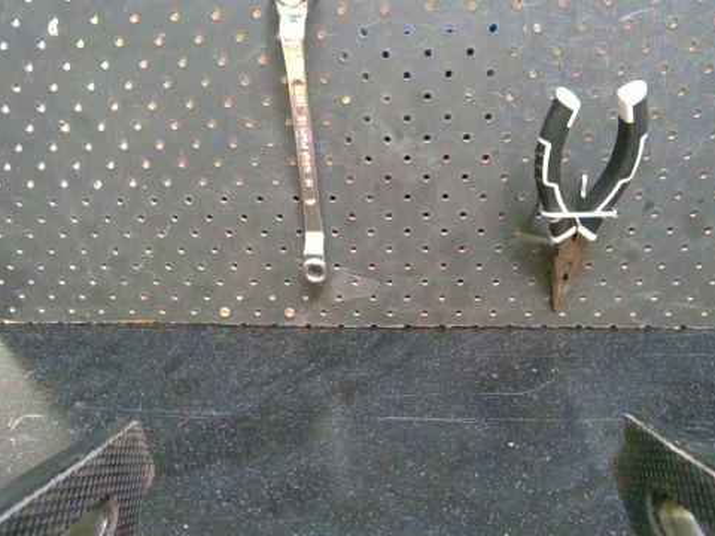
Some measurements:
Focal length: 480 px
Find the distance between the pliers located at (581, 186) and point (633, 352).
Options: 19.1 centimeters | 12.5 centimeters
12.5 centimeters
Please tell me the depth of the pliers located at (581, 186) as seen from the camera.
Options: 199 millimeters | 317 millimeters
317 millimeters
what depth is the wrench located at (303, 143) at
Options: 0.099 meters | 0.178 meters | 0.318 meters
0.318 meters
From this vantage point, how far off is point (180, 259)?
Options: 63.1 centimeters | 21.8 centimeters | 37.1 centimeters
37.1 centimeters
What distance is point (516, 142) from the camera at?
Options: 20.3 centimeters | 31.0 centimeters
31.0 centimeters
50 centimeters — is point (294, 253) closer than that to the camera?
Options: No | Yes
Yes
